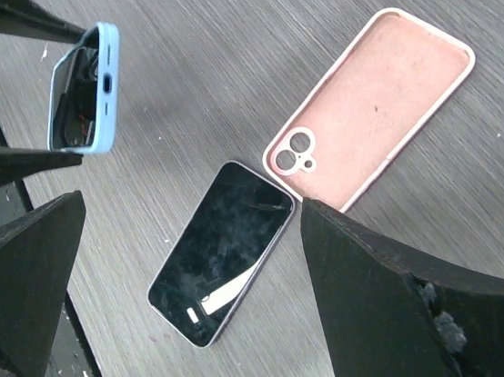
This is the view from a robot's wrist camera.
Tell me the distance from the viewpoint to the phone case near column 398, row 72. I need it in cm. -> about 28.2 centimetres
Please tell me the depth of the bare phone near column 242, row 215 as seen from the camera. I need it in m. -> about 0.318 metres
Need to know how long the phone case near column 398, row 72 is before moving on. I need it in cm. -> about 15.3 centimetres
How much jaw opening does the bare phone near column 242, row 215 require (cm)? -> about 7.0 centimetres
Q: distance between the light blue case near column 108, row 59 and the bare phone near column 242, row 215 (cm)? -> about 16.6 centimetres
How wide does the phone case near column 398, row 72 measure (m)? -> about 0.076 metres
